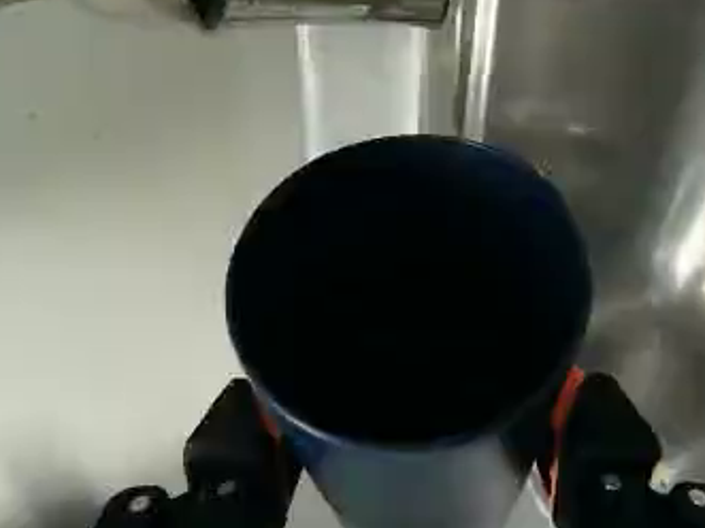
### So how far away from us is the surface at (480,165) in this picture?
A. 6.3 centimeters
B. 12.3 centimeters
B. 12.3 centimeters

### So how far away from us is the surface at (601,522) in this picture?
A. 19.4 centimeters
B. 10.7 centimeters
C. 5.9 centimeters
B. 10.7 centimeters

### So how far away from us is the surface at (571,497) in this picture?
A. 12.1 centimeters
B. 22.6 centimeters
A. 12.1 centimeters

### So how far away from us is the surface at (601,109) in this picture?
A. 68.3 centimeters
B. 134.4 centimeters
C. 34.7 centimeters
C. 34.7 centimeters

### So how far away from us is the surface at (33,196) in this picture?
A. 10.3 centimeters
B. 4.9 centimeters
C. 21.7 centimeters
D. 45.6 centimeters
D. 45.6 centimeters

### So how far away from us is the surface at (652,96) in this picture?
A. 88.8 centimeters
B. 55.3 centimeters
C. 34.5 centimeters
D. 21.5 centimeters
C. 34.5 centimeters

